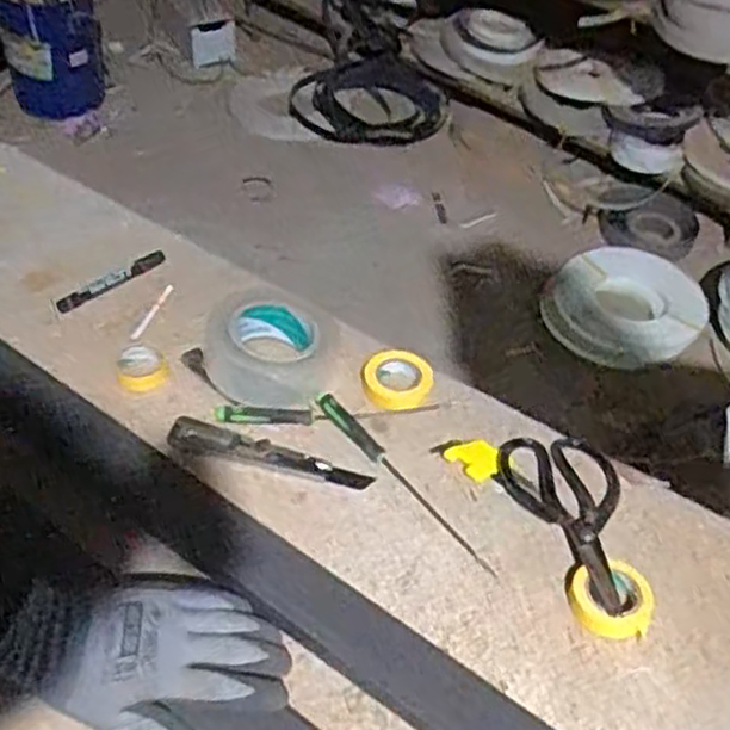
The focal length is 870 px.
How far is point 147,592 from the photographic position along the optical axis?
1.971 feet

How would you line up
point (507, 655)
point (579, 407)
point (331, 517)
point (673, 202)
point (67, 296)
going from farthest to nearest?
point (673, 202) → point (579, 407) → point (67, 296) → point (331, 517) → point (507, 655)

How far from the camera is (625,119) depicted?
103.37 inches

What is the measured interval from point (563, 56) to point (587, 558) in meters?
2.25

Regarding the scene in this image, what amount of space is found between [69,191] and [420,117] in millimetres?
1909

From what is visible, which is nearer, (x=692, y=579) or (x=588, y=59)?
(x=692, y=579)

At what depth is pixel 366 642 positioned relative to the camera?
0.60 metres

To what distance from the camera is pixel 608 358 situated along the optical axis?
2.18 metres

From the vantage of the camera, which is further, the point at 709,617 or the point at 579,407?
the point at 579,407

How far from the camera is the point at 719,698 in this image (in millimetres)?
637

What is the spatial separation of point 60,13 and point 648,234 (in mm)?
1755

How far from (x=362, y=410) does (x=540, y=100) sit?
2.17 metres

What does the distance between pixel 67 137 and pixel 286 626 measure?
2.33m

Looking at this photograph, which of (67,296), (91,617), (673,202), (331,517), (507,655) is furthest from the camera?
(673,202)

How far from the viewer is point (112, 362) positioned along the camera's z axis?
0.83 meters

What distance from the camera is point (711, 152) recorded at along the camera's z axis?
253.7 cm

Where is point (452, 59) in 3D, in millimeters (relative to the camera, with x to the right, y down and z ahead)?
(278, -970, 2798)

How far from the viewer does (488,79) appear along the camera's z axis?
2.76 meters

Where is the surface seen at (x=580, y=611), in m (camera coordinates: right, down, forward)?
(0.169, 0.193, 0.678)

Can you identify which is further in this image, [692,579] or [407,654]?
[692,579]

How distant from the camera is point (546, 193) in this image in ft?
8.56

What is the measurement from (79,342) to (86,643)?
370 millimetres

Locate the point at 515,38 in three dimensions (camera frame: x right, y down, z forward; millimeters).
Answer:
(454, -981, 2659)
